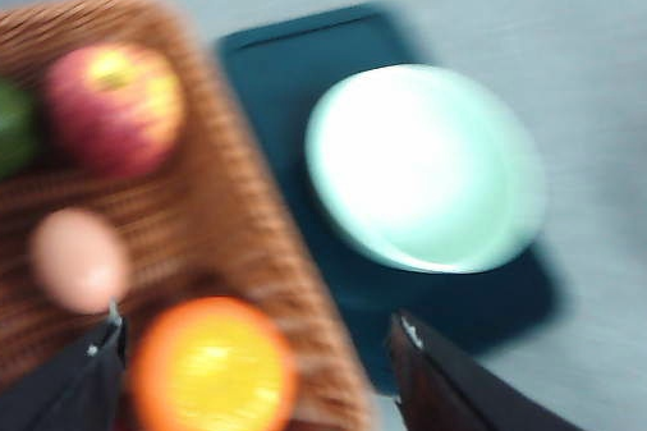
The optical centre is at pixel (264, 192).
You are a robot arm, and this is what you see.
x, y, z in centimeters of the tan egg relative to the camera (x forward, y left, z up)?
(30.2, 9.7, -3.5)

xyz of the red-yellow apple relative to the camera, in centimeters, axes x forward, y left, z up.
(30.5, 7.9, 4.5)

